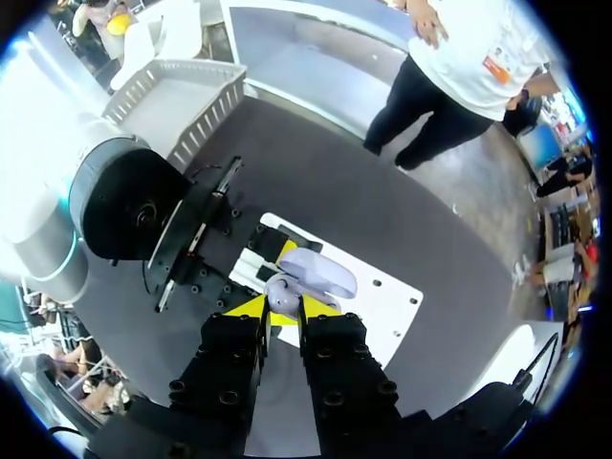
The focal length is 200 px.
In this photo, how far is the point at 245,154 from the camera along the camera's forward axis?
12.32 inches

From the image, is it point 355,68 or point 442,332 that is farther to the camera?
point 355,68

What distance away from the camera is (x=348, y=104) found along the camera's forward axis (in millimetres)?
1116

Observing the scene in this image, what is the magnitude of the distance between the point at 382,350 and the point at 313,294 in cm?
24.6

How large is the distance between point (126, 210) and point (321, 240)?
0.803 ft

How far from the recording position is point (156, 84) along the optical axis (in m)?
0.353

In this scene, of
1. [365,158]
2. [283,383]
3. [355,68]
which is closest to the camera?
[283,383]

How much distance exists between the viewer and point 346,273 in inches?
4.18

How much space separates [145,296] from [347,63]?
1.885 m

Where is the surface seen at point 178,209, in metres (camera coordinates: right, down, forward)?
(-0.077, -0.010, 0.119)

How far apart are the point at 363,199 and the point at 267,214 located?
150 millimetres

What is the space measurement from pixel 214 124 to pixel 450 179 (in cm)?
146.7

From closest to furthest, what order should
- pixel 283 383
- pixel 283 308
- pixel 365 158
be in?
pixel 283 308 → pixel 283 383 → pixel 365 158

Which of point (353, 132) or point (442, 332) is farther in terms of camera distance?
point (353, 132)

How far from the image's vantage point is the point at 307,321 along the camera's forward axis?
84mm

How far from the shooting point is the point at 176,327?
0.259 metres

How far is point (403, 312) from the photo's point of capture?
0.263m

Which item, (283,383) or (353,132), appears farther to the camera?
(353,132)

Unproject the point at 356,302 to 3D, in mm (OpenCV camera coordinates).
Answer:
(89, 113, 268)

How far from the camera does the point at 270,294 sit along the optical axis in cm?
11.1

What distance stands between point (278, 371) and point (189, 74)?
61.3cm

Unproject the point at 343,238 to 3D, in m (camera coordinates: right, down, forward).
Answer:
(0.072, 0.021, 0.291)

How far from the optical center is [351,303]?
0.268 metres
